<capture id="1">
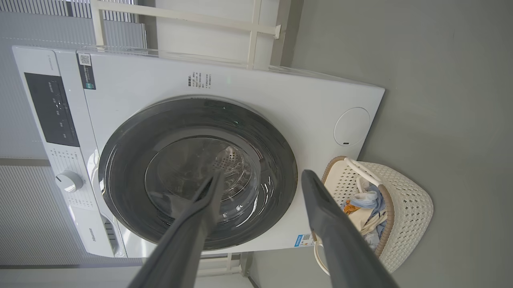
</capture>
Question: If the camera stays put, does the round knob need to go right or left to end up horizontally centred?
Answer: right

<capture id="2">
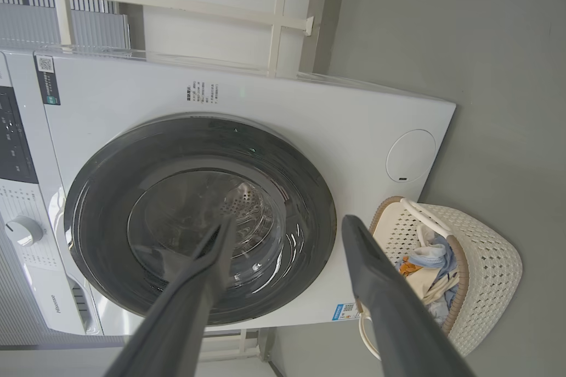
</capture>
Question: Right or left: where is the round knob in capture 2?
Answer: left

